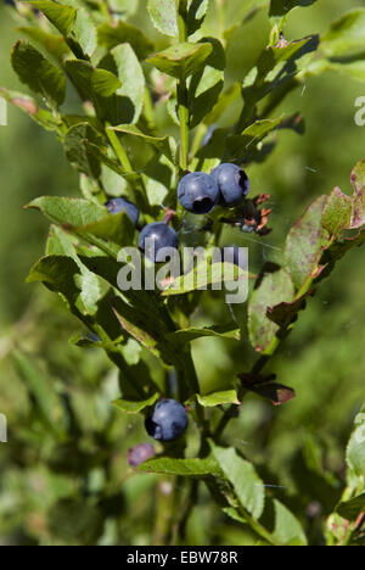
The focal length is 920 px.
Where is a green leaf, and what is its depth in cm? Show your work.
Location: (85, 218)
Endpoints: (32, 201), (132, 234)
Size in the image = √((132 − 32)² + (234 − 201)²) = 105 px
Real size ≈ 1.7 cm
Distance from the camera = focal length × real size ÷ size in the image = 920 × 1.7 ÷ 105 = 14.9 cm
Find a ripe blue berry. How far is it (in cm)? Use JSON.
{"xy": [231, 184], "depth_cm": 16.1}
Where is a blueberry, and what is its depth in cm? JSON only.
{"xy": [167, 420], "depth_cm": 17.2}
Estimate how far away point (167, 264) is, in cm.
16.9
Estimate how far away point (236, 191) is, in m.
0.161
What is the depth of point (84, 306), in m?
0.169
